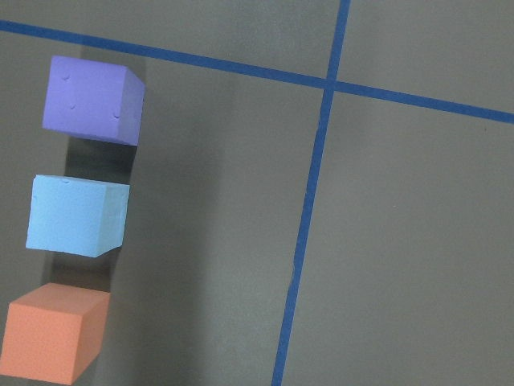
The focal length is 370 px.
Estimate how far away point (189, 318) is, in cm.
37.4
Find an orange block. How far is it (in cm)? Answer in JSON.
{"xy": [56, 323], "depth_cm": 30.5}
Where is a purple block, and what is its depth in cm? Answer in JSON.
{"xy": [93, 96], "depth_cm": 30.4}
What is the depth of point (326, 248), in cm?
37.8
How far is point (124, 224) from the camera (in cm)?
36.8
